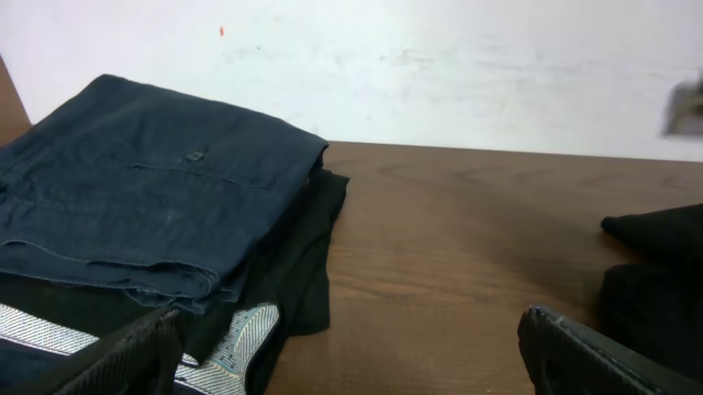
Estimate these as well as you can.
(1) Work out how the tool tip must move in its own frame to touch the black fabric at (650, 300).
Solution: 276 mm right; 157 mm down; 182 mm forward
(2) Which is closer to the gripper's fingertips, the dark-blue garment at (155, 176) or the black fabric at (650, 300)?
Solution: dark-blue garment
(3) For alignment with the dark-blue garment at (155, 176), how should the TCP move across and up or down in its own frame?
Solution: 152 mm left; 32 mm down
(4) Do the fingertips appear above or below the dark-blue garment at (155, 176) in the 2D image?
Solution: below
